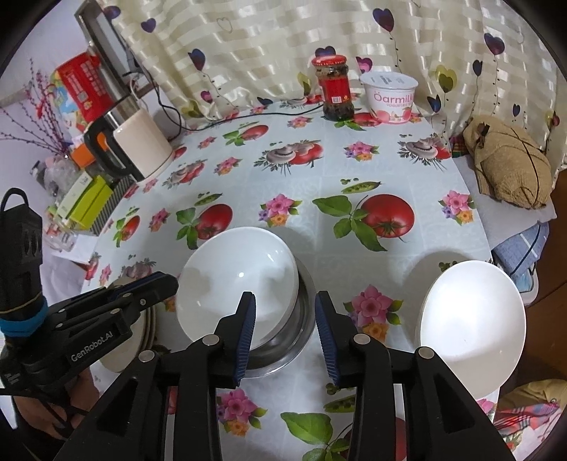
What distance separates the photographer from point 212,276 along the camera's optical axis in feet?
0.59

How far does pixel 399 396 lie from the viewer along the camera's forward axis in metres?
0.14

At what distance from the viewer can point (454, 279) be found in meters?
0.13

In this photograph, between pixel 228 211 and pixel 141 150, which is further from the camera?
pixel 141 150

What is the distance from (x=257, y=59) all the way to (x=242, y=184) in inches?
13.31

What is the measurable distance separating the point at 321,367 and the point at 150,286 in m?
0.16

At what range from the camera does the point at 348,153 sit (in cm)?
31.8

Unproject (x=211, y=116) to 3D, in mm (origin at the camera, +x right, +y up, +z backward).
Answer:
(-217, 377, -556)

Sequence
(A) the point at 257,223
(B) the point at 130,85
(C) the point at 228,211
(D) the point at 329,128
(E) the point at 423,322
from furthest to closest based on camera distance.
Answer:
(B) the point at 130,85
(D) the point at 329,128
(C) the point at 228,211
(A) the point at 257,223
(E) the point at 423,322

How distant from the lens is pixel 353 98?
0.43 metres

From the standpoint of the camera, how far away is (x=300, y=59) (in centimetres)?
37.0

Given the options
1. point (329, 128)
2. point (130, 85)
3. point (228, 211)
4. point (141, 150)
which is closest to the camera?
point (228, 211)

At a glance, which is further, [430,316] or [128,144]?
[128,144]

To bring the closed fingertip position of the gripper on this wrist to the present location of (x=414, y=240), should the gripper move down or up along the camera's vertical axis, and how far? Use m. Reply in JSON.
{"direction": "up", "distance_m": 0.037}

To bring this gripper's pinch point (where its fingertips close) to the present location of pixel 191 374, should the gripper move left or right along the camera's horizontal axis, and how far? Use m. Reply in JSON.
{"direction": "left", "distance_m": 0.030}

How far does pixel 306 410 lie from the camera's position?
15.5cm

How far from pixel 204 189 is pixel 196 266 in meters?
0.23

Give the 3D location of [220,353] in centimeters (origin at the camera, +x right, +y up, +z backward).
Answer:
(-2.3, -4.1, -7.1)

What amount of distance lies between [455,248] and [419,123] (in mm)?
282

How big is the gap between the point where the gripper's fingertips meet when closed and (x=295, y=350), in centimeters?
5.8

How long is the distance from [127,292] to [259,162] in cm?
30.6

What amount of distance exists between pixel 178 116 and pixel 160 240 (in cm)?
45.0

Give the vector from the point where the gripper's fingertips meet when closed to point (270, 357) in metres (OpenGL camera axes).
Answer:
(-0.011, -0.057, -0.028)

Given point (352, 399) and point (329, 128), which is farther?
point (329, 128)

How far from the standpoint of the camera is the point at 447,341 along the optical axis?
146mm

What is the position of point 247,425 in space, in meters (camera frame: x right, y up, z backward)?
(-0.035, -0.182, -0.158)

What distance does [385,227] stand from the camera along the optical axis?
0.23 m
